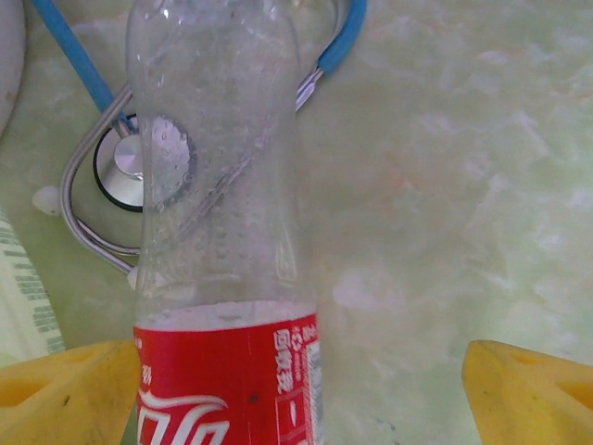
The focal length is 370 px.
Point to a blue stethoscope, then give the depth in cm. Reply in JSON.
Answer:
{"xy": [343, 37], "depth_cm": 16.8}

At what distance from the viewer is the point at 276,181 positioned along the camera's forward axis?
0.168 metres

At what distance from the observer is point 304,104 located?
172 mm

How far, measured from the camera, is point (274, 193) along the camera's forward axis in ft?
0.548

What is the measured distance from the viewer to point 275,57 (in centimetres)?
17.4

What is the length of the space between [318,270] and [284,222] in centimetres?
2.6

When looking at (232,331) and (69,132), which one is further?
(69,132)

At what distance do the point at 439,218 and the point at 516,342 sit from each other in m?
0.065

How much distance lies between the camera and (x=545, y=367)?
0.072 m

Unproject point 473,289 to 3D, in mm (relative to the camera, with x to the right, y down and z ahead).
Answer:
(81, 31, 165)

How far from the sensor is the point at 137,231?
0.528 ft

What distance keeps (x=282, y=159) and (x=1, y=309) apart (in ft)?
0.387

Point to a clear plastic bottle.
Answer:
(218, 232)

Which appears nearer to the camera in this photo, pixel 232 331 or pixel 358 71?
pixel 232 331

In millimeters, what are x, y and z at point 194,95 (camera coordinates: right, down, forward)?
(-48, -59, 170)

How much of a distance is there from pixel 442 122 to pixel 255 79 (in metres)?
0.092

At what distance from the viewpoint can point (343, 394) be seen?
6.23 inches

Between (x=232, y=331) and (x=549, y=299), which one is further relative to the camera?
(x=549, y=299)

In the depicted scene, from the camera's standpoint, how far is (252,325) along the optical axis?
0.102 meters
